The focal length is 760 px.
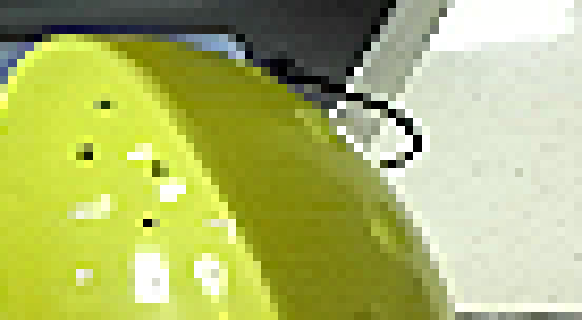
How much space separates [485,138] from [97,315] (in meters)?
0.569

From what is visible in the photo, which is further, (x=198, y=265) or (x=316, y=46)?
(x=316, y=46)

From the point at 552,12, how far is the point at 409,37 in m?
0.285

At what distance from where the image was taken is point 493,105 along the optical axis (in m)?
0.715

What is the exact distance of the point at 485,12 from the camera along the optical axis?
69.0 cm

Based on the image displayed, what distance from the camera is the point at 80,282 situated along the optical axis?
8.53 inches

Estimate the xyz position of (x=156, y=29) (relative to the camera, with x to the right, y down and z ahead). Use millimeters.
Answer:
(-74, -72, 417)

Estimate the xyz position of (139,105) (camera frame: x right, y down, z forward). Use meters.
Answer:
(-0.038, -0.014, 0.190)

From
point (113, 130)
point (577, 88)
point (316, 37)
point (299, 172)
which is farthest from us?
point (577, 88)

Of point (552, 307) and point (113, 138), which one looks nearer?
point (113, 138)

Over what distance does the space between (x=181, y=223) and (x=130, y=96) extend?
4.2 centimetres

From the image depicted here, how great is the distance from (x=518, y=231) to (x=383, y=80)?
0.360 metres

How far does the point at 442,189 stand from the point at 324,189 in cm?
61.6

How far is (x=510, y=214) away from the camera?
74.7cm

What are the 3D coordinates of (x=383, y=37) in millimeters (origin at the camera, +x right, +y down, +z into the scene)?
(47, -62, 388)

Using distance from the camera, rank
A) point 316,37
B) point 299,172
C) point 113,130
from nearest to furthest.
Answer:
point 299,172 → point 113,130 → point 316,37

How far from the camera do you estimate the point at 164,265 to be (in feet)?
0.706

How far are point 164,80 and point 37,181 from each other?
0.067 m

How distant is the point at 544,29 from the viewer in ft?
2.235

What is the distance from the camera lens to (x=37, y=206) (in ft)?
0.695

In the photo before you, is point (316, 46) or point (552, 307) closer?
point (316, 46)

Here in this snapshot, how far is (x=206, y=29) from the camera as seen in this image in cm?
40.8

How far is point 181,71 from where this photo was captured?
16.9cm
